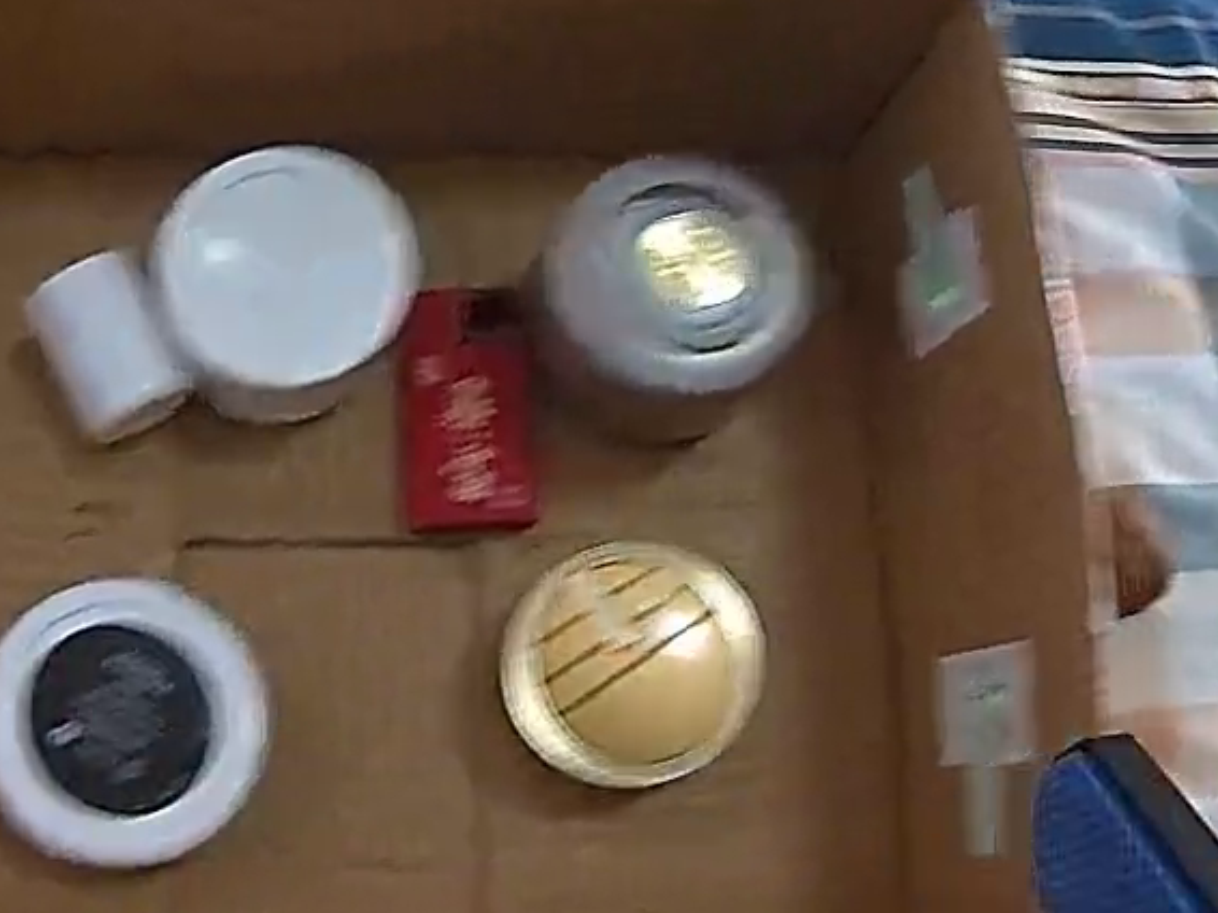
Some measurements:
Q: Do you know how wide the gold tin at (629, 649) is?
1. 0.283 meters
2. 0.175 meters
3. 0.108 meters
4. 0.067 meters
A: 4
